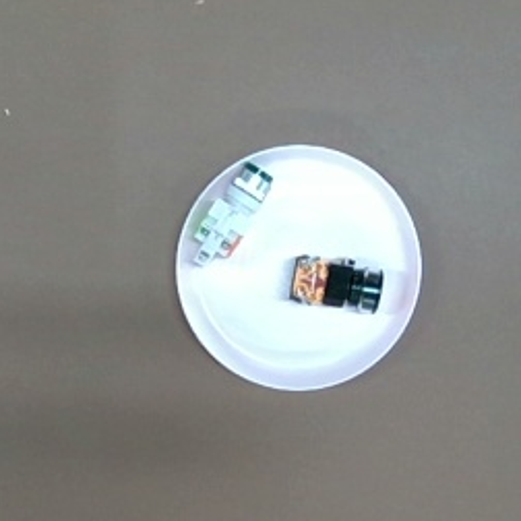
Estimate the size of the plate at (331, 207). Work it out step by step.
Actual size ≈ 18.5 cm
Edges: (298, 145), (298, 389)
Apparent size = 389 - 145 = 244 px
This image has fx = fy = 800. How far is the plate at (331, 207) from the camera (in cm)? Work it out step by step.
Distance from the camera = focal length * actual size / apparent size = 800 * 18.5 / 244 = 60.7 cm
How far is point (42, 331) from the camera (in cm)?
63.3
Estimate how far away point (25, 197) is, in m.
0.618
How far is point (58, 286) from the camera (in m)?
0.628
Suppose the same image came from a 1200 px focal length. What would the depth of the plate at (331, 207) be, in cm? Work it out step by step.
Distance from the camera = focal length * actual size / apparent size = 1200 * 18.5 / 244 = 91.0 cm
